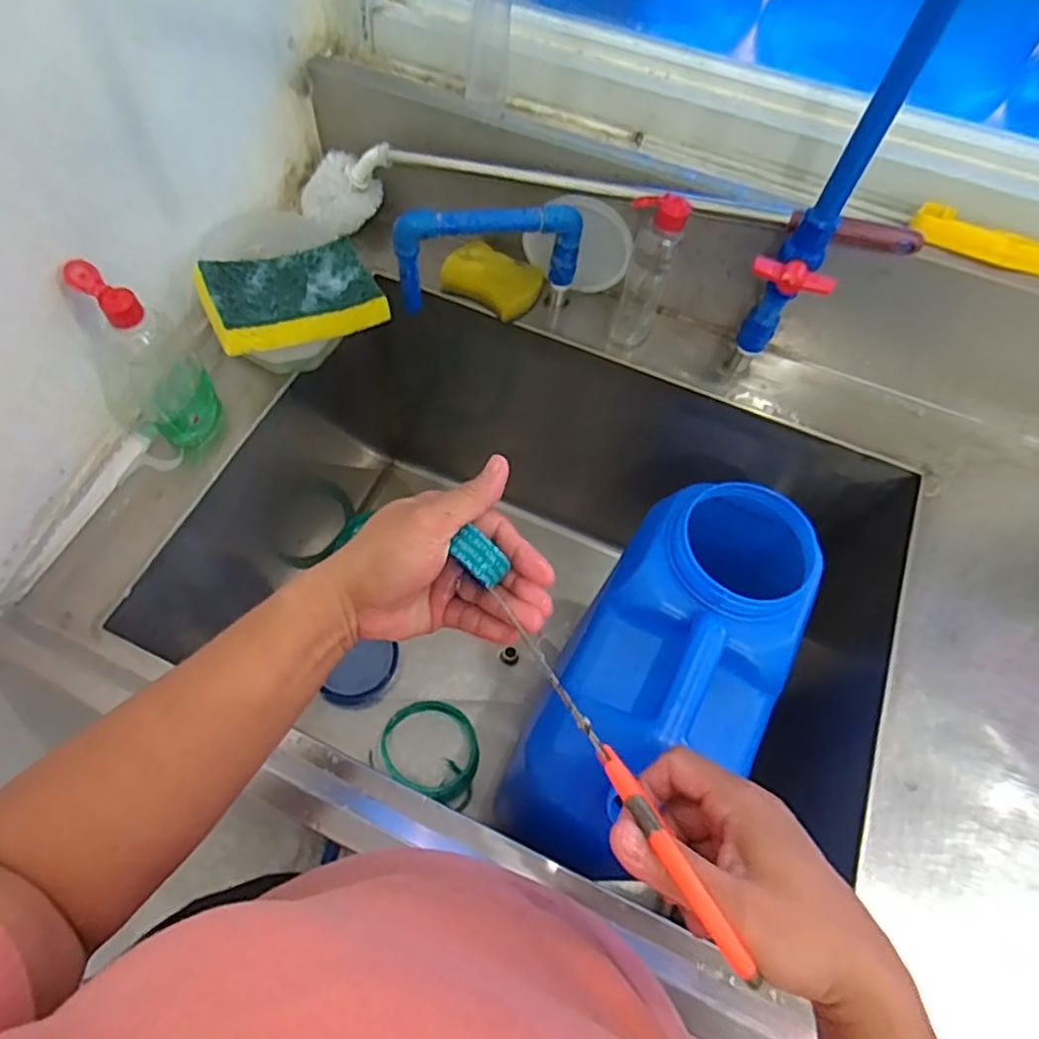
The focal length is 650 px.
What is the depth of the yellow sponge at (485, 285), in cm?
71.2
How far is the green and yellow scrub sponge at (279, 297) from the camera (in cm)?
58.9
